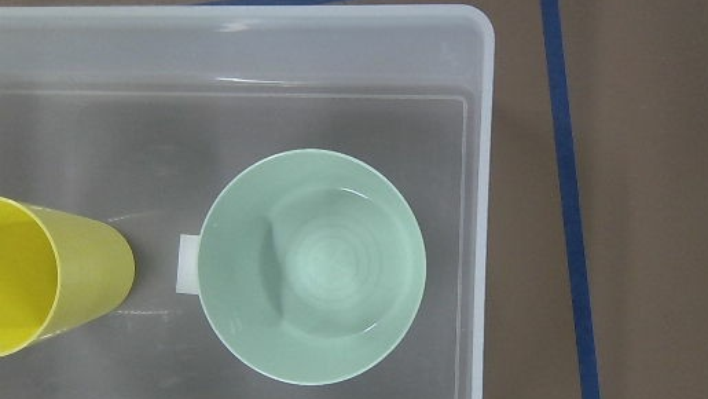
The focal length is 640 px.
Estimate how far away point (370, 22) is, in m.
0.278
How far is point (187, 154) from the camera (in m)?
0.379
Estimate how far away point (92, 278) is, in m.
0.333
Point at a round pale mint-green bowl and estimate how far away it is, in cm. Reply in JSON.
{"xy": [312, 244], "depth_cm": 37.1}
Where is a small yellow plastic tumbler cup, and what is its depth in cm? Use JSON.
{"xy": [65, 263], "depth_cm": 31.2}
